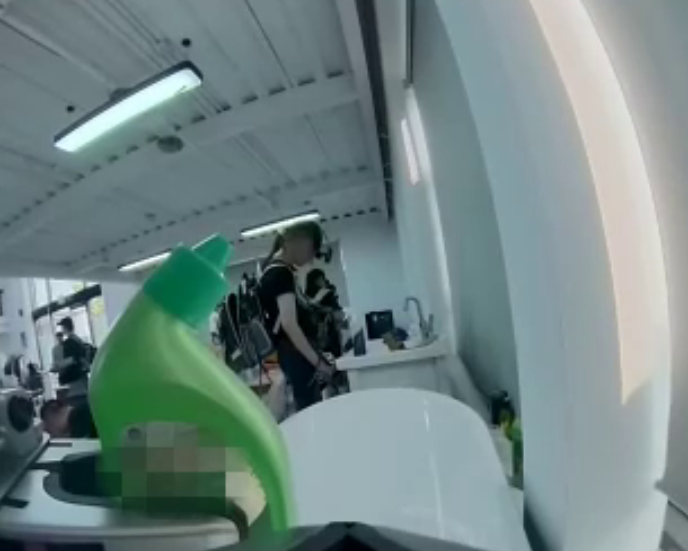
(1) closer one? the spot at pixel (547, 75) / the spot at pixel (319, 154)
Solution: The spot at pixel (547, 75).
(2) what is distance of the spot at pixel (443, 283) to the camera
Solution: 2.17 meters.
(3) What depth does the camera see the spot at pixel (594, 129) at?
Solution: 0.43 meters.
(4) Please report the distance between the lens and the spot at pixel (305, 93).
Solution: 2.72 meters.
